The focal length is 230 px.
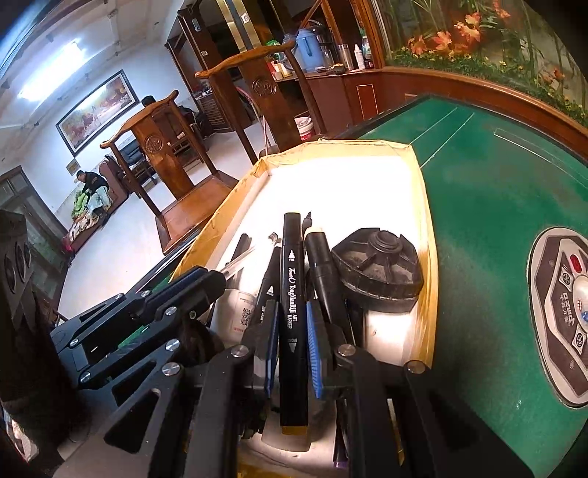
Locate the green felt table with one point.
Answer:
[496,220]

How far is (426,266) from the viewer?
0.120 metres

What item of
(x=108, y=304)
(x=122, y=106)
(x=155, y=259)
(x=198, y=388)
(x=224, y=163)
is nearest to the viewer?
(x=198, y=388)

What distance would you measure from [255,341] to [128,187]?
4543 millimetres

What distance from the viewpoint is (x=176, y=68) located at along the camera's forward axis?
10.179 ft

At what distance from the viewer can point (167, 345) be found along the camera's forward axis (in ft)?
0.252

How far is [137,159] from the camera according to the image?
3110mm

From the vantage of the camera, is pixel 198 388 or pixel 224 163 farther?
pixel 224 163

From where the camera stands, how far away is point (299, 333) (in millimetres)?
111

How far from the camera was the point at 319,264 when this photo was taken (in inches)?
5.21

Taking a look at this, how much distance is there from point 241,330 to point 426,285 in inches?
4.69

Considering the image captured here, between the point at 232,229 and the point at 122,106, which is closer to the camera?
the point at 232,229

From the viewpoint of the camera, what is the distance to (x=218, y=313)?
0.497 ft

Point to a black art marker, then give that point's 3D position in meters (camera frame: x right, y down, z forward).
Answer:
(293, 294), at (0.000, 0.027, 0.124)

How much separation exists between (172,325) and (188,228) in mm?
815

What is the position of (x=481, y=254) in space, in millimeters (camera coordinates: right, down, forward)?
(163, 7, 145)

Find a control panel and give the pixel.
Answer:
(566, 313)

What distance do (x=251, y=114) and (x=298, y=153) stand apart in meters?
3.917

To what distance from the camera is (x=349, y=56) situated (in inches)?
39.15

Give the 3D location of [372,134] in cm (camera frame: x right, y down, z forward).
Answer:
(13.5, -19.1, 33.2)
